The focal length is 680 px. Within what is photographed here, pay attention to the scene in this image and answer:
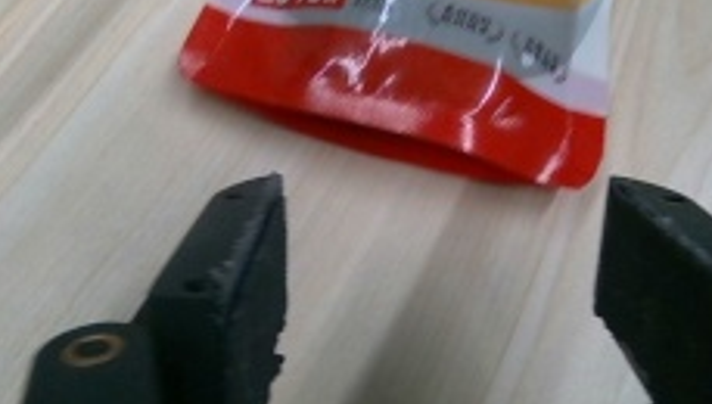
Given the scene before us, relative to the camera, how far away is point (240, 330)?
75 millimetres

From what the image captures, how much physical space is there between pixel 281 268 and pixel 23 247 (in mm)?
67

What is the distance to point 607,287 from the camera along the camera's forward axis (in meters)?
0.10

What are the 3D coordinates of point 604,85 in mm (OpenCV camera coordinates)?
(55, -26, 147)

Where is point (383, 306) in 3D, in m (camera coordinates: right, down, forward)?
(0.006, 0.021, 0.135)

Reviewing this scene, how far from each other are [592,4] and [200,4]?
0.09 meters

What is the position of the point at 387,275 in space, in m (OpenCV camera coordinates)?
(0.007, 0.015, 0.138)

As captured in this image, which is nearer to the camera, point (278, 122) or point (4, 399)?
point (4, 399)

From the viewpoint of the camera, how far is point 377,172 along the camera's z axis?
5.76 inches

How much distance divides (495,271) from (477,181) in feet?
0.07

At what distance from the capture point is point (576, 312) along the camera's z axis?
137 mm

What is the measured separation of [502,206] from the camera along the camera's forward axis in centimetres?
14.5

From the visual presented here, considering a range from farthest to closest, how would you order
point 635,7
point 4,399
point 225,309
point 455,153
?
point 635,7, point 455,153, point 4,399, point 225,309

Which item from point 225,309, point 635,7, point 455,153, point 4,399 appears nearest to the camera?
point 225,309

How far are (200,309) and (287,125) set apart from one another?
0.08 meters

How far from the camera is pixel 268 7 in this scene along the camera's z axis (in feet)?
0.48

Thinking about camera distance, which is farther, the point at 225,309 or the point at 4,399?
the point at 4,399

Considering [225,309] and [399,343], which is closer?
[225,309]

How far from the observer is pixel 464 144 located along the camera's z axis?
131 millimetres

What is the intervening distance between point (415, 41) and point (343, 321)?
5.8 cm

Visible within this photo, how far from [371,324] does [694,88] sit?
9.8 centimetres

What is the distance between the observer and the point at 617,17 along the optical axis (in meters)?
0.17

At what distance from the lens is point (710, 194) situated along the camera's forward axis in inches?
5.85
